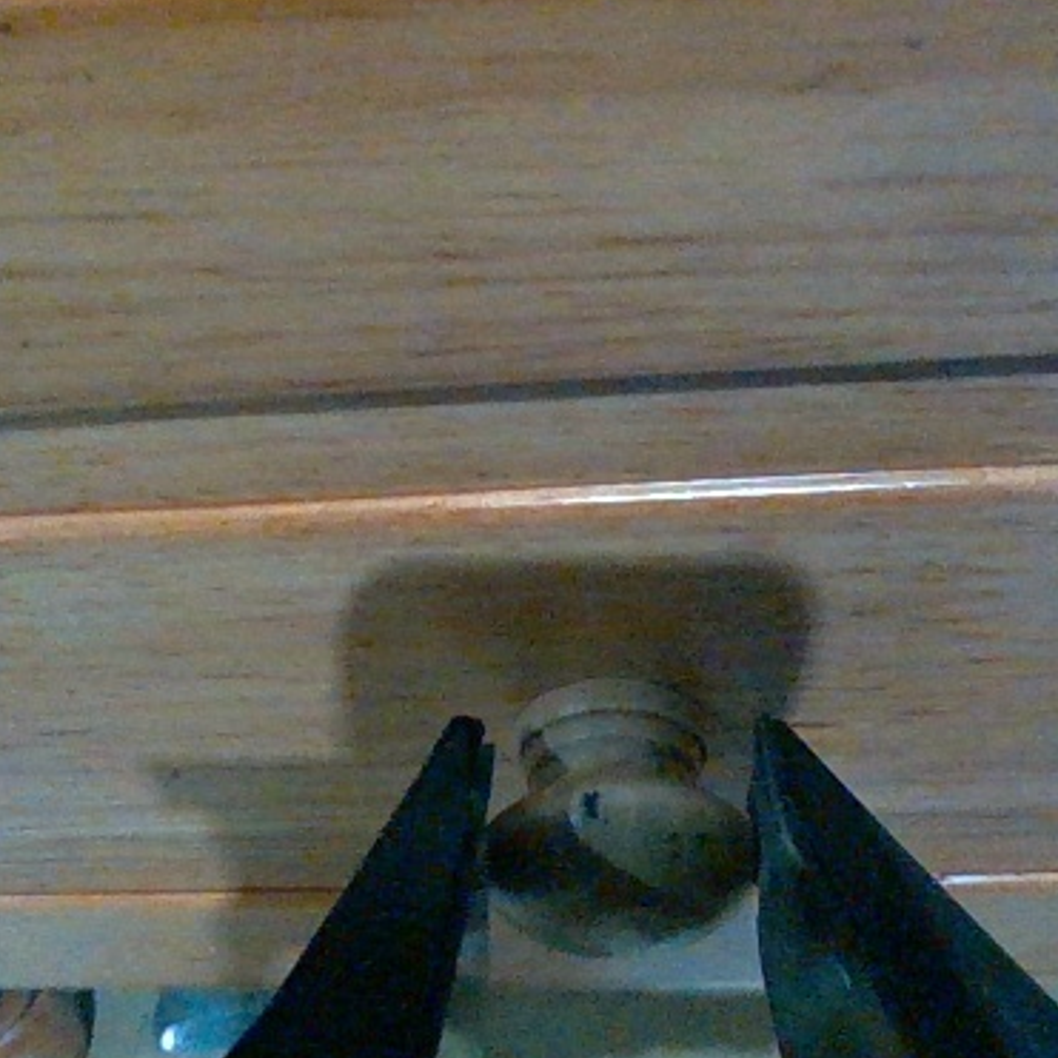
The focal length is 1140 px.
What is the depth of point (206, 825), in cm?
12.2
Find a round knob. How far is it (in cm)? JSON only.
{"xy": [617, 856], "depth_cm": 8.7}
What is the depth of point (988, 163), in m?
0.06
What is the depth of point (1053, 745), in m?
0.11
